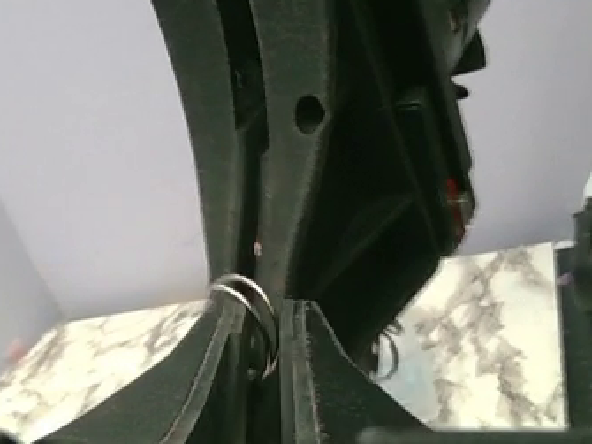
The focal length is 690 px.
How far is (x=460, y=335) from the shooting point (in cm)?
65.1

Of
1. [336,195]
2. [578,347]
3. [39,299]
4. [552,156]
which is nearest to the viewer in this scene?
[336,195]

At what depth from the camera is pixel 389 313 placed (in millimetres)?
193

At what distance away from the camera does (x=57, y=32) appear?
2.794 feet

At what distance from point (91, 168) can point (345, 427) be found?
892mm

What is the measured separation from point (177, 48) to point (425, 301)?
58.5cm

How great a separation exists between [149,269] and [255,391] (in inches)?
32.85

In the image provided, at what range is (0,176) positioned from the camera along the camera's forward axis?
38.25 inches

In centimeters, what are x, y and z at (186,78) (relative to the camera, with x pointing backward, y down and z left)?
(-18.6, -3.8, 2.9)

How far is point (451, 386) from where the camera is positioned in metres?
0.588

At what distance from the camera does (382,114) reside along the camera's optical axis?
0.183m

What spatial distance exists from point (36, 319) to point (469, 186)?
0.922m

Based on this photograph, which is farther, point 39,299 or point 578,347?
point 39,299

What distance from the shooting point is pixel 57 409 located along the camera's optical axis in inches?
3.39

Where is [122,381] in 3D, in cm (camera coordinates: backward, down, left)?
(-9.6, 2.2, 2.4)

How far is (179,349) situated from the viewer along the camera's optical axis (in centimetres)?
11.7

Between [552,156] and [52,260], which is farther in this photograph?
[52,260]

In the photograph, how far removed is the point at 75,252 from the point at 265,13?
887 mm

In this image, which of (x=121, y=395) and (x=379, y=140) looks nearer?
(x=121, y=395)

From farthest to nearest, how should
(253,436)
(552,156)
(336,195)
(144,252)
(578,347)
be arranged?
(144,252)
(552,156)
(578,347)
(336,195)
(253,436)

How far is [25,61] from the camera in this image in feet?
2.889

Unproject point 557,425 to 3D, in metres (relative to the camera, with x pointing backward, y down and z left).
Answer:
(-0.504, 0.149, -0.192)

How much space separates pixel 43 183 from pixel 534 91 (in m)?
0.649
